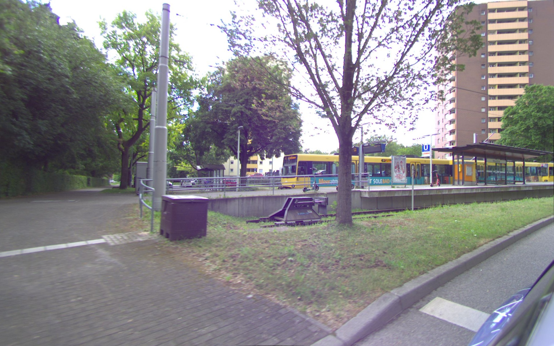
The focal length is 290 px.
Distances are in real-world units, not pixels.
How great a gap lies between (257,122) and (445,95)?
2189 centimetres

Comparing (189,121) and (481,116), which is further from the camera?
(481,116)

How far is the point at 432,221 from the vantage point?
7240mm

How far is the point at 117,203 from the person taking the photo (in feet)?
34.9

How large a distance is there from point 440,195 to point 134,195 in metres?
18.6

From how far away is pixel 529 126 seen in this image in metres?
48.0

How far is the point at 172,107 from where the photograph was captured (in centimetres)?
2949

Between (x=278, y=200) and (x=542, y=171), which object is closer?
(x=278, y=200)

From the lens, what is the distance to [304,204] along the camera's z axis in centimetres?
1182

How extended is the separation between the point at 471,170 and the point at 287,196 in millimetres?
18760

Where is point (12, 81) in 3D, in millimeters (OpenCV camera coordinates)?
(-10463, -3421, 11504)

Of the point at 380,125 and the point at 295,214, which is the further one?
the point at 295,214

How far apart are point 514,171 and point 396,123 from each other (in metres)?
29.3

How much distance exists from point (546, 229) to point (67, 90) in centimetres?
1937

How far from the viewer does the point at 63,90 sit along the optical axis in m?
13.6

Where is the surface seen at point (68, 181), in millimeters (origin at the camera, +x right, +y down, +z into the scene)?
(-19426, 1073, 27121)

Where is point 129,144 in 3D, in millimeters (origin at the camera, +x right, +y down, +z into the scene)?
(-14118, -2421, 28076)

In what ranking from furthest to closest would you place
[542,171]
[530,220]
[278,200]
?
[542,171] > [278,200] > [530,220]

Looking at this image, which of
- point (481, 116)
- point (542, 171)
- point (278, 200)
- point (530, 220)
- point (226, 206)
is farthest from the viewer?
point (481, 116)

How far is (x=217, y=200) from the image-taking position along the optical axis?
489 inches

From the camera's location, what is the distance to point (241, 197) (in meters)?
12.9

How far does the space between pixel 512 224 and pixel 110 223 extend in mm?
9759

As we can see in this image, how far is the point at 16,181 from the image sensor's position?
15103mm
